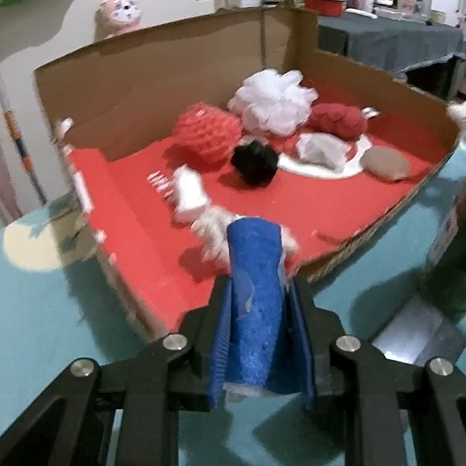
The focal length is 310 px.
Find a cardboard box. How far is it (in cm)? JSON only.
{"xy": [126, 88], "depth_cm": 28.8}
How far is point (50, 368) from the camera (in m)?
0.15
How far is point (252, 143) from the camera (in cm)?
27.1
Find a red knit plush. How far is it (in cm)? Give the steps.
Position in the image: (204, 130)
Endpoints: (194, 153), (221, 109)
Span in pixels = √((221 − 194)² + (153 − 109)²) = 52 px
Actual span ≈ 5.1 cm
Distance from the camera = focal length × actual span ÷ span in pixels = 310 × 5.1 ÷ 52 = 30.4 cm
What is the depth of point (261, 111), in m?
0.33
